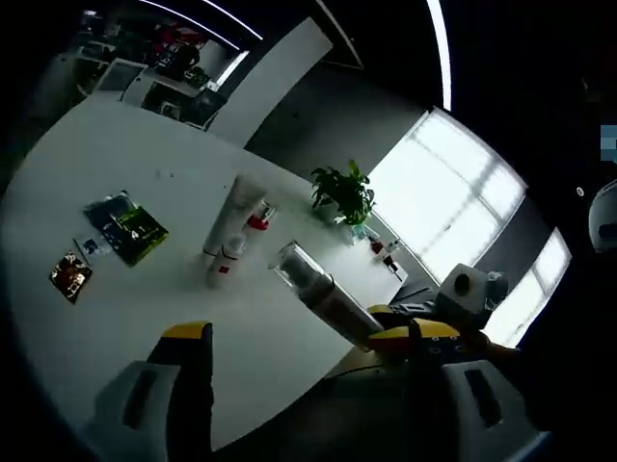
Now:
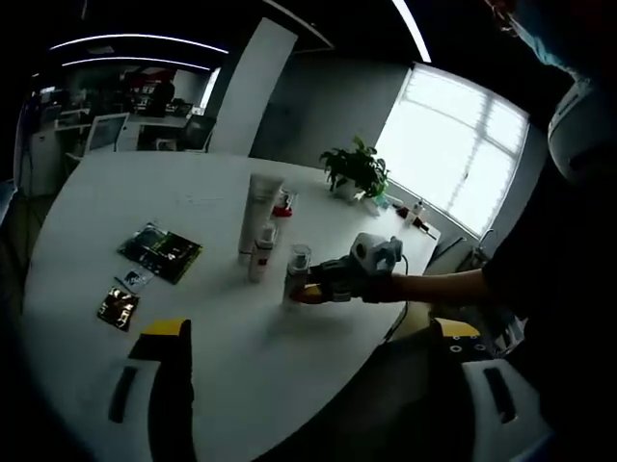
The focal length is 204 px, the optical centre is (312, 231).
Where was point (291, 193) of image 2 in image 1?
[272, 207]
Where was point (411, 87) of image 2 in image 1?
[421, 128]
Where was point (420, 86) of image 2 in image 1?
[431, 130]
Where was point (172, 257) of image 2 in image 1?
[135, 235]
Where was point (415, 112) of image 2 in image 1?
[418, 153]
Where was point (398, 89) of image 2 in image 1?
[409, 127]
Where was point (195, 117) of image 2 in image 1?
[207, 92]
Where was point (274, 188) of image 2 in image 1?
[257, 197]
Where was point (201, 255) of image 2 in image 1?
[164, 242]
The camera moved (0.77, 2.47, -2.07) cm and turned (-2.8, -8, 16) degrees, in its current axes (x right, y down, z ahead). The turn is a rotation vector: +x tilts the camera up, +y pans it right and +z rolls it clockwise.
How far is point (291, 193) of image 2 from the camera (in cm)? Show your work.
Match in image 1: (272, 207)
Lens distortion: small
Corrected for the turn = (272, 207) rotated by (2.8, 8, -16) degrees = (294, 205)
Shift in y = 205 - 193 = 12 px
Pixels from centre = 205 - 231 = -26 px
Depth = (focal length · move down - pixels from centre · move ahead) / shift = (204 · 2.47 - (-26) · (-2.07)) / 12 = (503.88 - 53.82) / 12 = 450.06 / 12 = 37.5 cm
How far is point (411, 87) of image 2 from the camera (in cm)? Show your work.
Match in image 1: (421, 128)
Lens distortion: too large to triangulate
Estimated depth ≈ 199.7 cm
